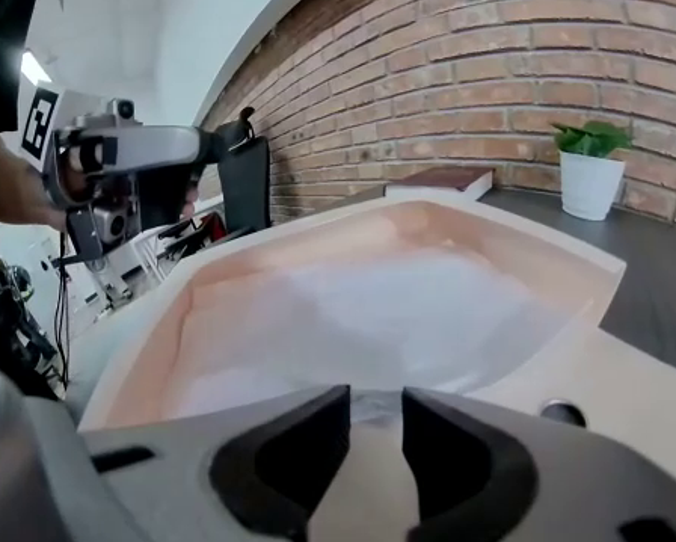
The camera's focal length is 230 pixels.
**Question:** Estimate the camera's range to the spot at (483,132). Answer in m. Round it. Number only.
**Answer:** 0.40

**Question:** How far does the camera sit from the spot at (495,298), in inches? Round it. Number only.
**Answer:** 5

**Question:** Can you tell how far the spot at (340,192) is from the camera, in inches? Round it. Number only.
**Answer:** 35

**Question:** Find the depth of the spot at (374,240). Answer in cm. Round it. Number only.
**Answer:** 24

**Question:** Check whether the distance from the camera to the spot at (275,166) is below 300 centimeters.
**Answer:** Yes

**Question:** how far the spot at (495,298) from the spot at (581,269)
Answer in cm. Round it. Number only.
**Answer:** 6

